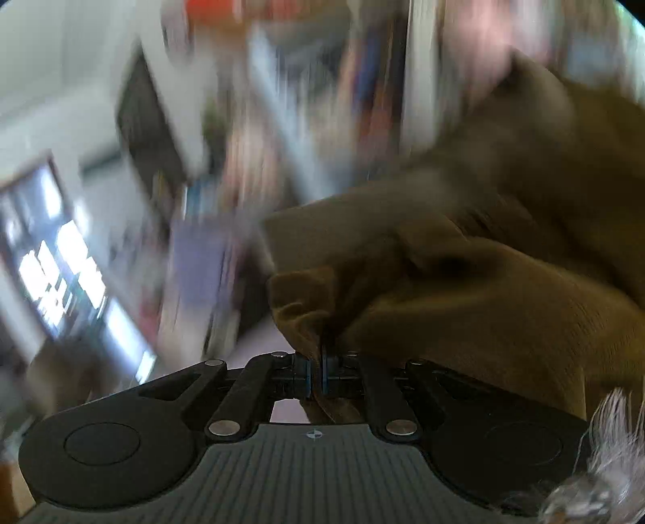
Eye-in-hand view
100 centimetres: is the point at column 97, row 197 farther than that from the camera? Yes.
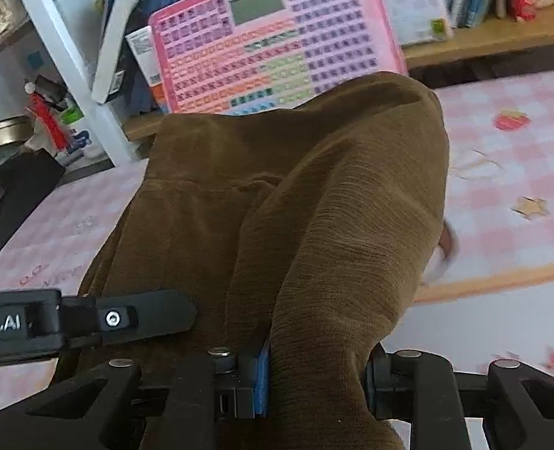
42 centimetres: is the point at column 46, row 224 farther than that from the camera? Yes.
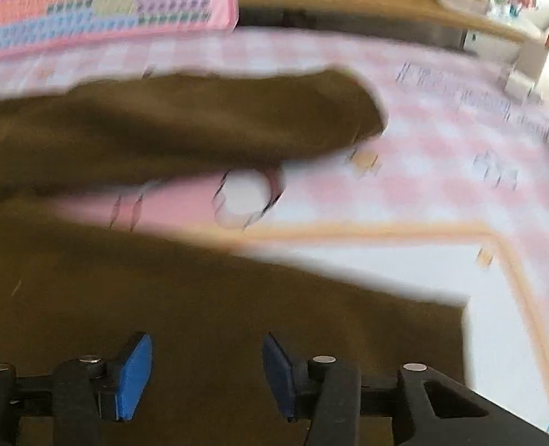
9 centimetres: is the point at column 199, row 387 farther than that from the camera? Yes.
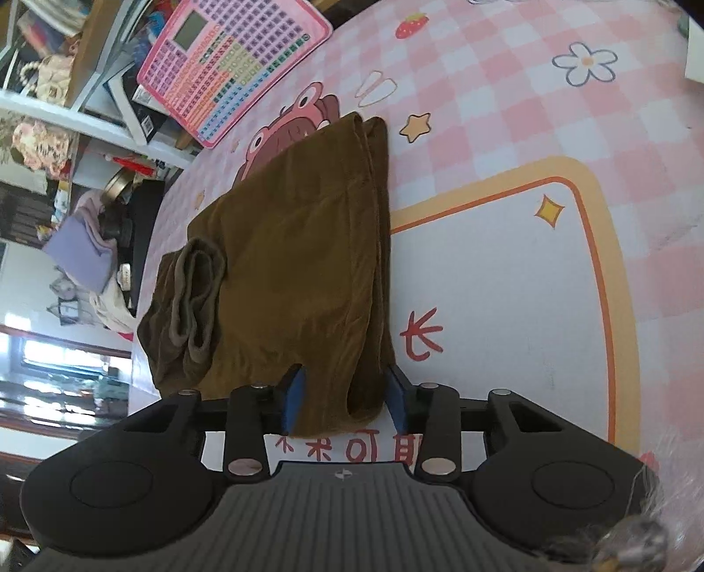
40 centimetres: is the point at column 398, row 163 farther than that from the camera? No.
